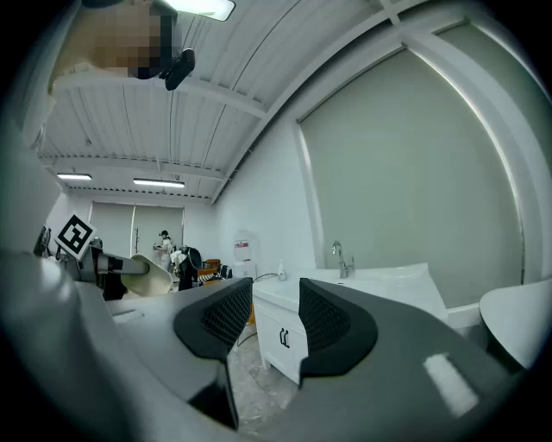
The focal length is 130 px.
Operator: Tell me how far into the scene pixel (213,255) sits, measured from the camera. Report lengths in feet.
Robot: Around 12.6 ft
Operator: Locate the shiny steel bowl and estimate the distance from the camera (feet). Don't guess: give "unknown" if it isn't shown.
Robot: unknown
